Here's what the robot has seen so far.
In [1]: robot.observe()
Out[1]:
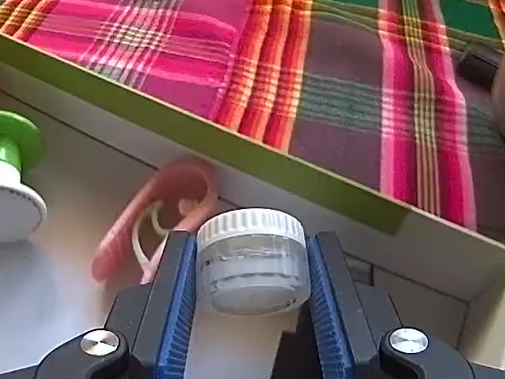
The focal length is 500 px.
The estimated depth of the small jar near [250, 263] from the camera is 10.7 cm.
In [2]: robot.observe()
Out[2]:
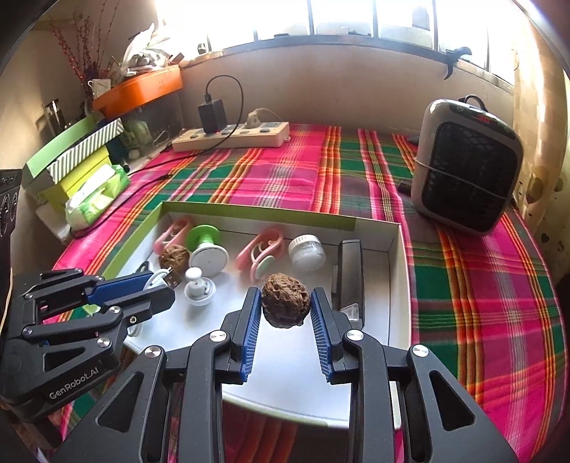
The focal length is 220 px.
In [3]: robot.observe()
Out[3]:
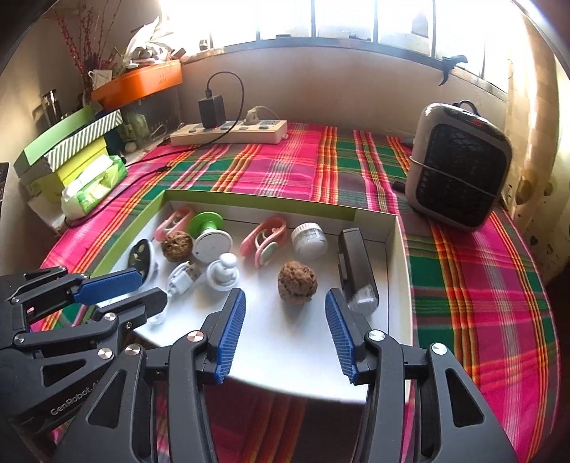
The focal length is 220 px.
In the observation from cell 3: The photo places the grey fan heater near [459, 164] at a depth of 15.6 cm.
